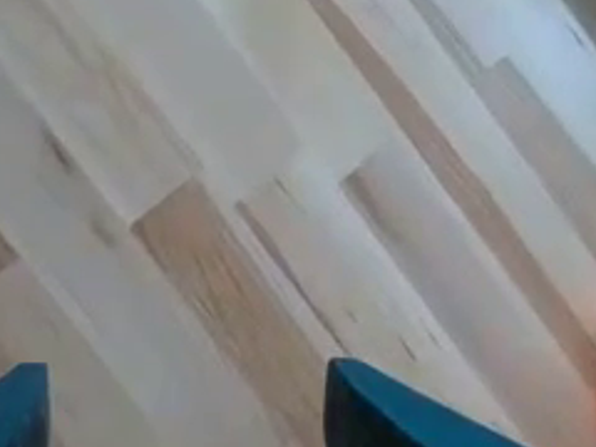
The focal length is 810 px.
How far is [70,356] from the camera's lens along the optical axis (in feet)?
1.072

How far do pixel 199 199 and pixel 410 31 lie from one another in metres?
0.137

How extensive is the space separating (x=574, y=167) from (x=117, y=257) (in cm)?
23.8

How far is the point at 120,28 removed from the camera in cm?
35.3

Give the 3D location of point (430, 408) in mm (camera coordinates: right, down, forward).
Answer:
(14, 21, 94)

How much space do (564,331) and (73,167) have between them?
0.253 m

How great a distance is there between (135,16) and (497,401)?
0.248m

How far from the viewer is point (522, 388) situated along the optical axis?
0.416 metres

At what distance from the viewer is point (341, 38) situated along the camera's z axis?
0.397 m

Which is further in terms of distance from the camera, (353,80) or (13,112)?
(353,80)

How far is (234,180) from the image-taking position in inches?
14.44

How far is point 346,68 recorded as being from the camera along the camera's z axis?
0.396 m

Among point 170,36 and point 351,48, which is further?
point 351,48

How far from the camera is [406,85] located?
1.339 feet

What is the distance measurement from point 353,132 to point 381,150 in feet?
0.052

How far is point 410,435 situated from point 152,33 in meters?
0.303

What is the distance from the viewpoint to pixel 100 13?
13.76 inches

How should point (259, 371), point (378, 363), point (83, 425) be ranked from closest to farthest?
1. point (83, 425)
2. point (259, 371)
3. point (378, 363)

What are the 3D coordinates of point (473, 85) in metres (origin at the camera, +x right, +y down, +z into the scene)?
(0.081, -0.067, 0.423)

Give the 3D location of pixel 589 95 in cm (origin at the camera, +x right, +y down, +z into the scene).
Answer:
(14.3, -6.4, 45.1)

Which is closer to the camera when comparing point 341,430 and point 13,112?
point 341,430

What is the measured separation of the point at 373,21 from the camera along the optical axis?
0.405m

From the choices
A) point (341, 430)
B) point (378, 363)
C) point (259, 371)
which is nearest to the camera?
point (341, 430)
